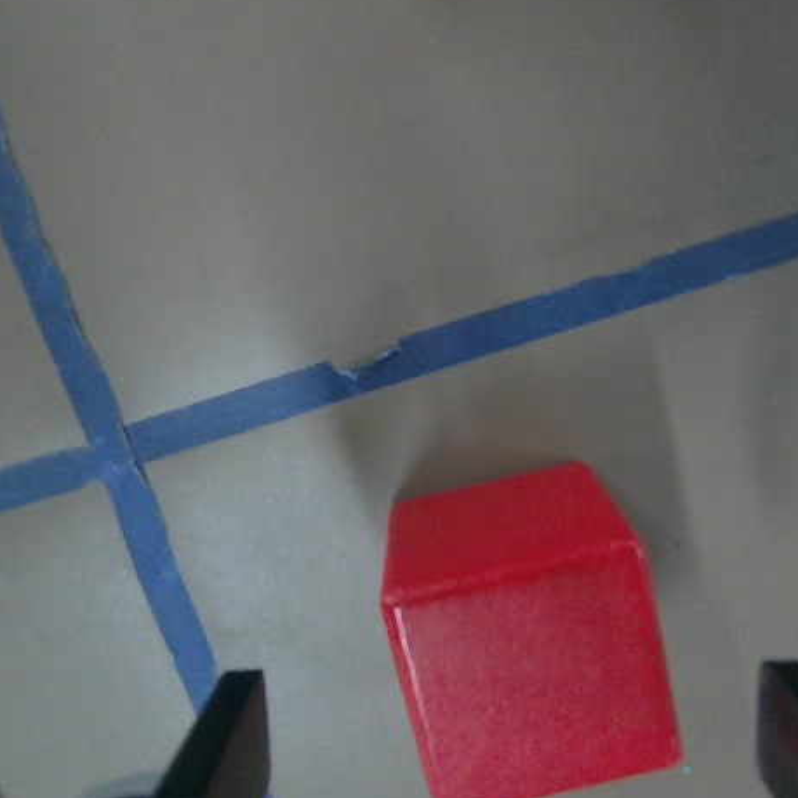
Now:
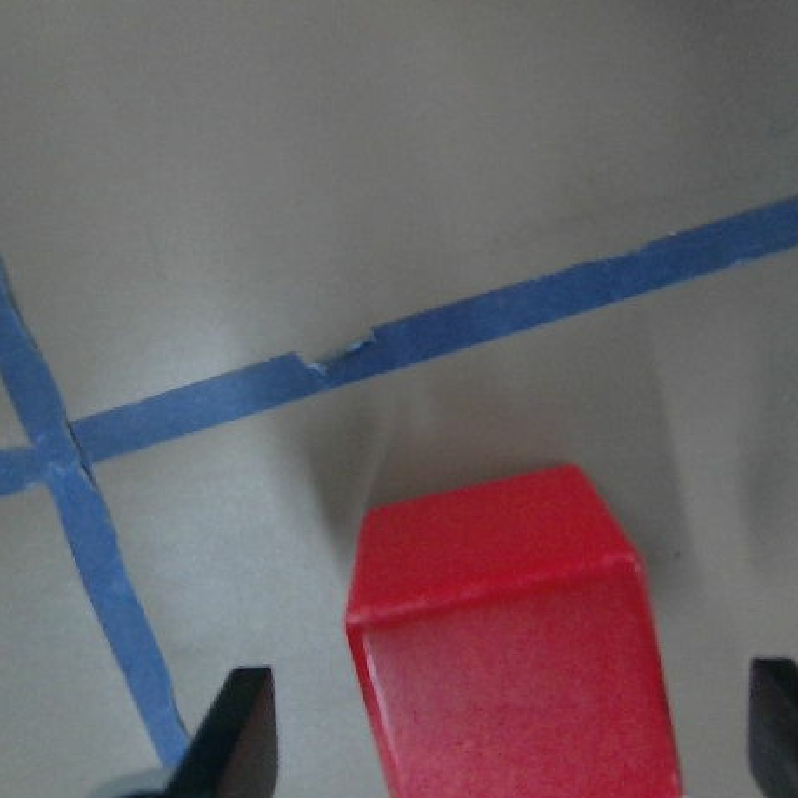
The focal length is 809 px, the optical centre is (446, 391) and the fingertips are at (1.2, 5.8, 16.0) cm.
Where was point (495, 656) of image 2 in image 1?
[514, 632]
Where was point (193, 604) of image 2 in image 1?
[236, 590]
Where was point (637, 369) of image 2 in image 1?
[639, 375]
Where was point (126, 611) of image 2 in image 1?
[174, 597]
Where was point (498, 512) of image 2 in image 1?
[515, 503]
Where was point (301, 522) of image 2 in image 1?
[335, 515]
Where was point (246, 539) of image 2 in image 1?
[284, 531]
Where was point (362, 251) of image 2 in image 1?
[390, 270]
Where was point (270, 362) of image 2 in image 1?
[306, 370]
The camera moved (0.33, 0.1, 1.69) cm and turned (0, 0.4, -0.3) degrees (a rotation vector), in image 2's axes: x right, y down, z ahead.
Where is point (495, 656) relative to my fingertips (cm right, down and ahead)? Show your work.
Same point in image 1: (514, 632)
Lens distortion: small
With the camera's turn undone = (514, 632) rotated by (0, -0.4, 0.3) degrees = (507, 632)
Parallax in y = 632 − 656 = -24 px
Pixels from centre = 632 − 391 = 241 px
Depth = (focal length × move down − pixels from centre × move ahead) ÷ parallax = (809 × 0.1 − 241 × 1.69) ÷ (-24) = (80.9 − 407.29) ÷ (-24) = -326.39 ÷ (-24) = 13.6 cm
Right of the camera = (x − centre x) × depth ÷ focal length = (495 − 446) × 13.6 ÷ 809 = 0.8 cm
Down from the camera = (y − centre y) × depth ÷ focal length = (656 − 391) × 13.6 ÷ 809 = 4.5 cm
From the fingertips = (right, down, depth) − fingertips = (0.8, 4.5, 13.6) − (1.2, 5.8, 16.0) = (-0.4, -1.3, -2.4) cm
Between the fingers? maybe
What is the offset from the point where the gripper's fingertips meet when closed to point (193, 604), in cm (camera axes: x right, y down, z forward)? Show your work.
Same point in image 1: (236, 590)
Lens distortion: small
With the camera's turn undone = (236, 590) rotated by (0, -0.4, 0.3) degrees = (229, 589)
Parallax in x = 229 − 193 = 36 px
Pixels from centre = 229 − 446 = -217 px
Depth = (focal length × move right − pixels from centre × move ahead) ÷ parallax = (809 × 0.33 − (-217) × 1.69) ÷ 36 = (266.97 − (-366.73)) ÷ 36 = 633.7 ÷ 36 = 17.6 cm
Right of the camera = (x − centre x) × depth ÷ focal length = (193 − 446) × 17.6 ÷ 809 = -5.5 cm
Down from the camera = (y − centre y) × depth ÷ focal length = (604 − 391) × 17.6 ÷ 809 = 4.6 cm
From the fingertips = (right, down, depth) − fingertips = (-5.5, 4.6, 17.6) − (1.2, 5.8, 16.0) = (-6.7, -1.2, 1.6) cm
Between the fingers? no
